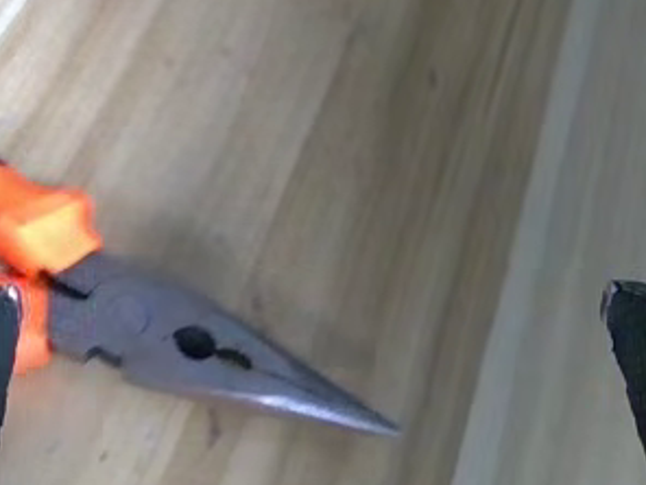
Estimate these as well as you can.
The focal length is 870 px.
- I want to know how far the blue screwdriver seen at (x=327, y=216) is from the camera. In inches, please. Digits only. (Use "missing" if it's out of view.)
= missing
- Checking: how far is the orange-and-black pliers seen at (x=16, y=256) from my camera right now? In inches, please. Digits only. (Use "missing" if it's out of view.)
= 6.5
